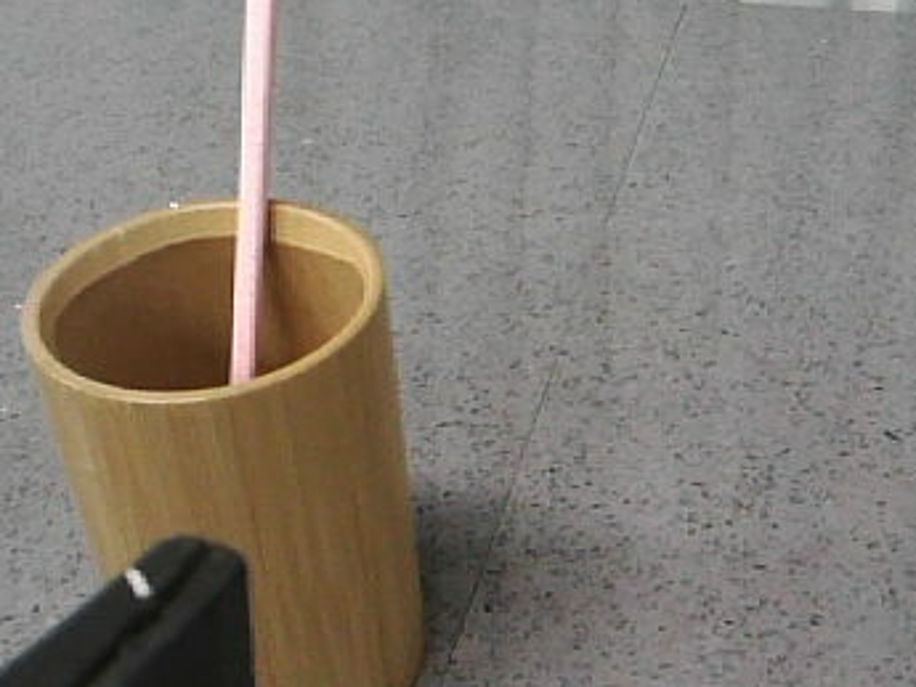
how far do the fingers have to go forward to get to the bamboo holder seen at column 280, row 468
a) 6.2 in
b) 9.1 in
a) 6.2 in
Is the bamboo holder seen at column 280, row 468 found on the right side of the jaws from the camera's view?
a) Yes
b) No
b) No
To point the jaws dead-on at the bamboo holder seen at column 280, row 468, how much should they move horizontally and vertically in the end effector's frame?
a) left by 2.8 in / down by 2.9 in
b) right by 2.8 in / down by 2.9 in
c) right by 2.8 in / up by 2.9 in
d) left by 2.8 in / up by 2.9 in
a) left by 2.8 in / down by 2.9 in
